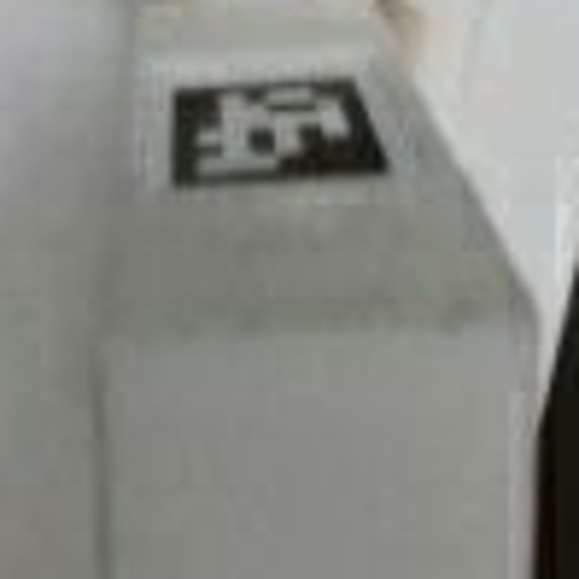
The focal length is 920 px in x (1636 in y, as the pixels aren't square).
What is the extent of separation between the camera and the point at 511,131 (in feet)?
0.43

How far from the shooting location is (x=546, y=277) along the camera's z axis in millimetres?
134

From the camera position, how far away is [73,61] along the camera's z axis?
0.479 feet

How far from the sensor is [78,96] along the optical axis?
0.482ft

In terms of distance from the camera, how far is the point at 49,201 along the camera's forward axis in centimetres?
14.9

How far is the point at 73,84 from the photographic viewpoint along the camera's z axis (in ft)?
0.48

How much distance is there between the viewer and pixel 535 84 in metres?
0.13

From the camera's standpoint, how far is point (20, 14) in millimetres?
143

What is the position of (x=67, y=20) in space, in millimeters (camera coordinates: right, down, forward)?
(-35, -24, 145)

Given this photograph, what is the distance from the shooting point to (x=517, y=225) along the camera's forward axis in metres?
0.13
